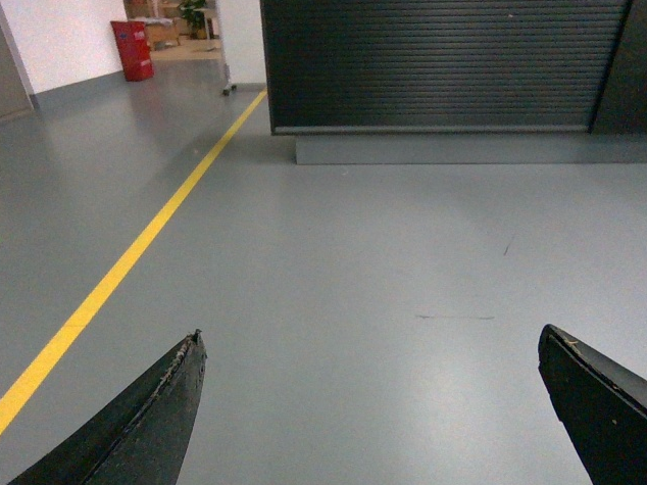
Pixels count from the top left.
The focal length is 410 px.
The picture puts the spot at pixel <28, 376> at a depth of 81.8 cm.
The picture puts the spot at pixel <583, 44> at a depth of 149.8 cm.
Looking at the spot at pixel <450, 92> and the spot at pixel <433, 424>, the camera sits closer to the spot at pixel <433, 424>.
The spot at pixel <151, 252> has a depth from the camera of 121.0 cm.
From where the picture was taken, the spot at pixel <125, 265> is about 115.0 cm away.
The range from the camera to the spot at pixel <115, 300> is 102.0 cm.
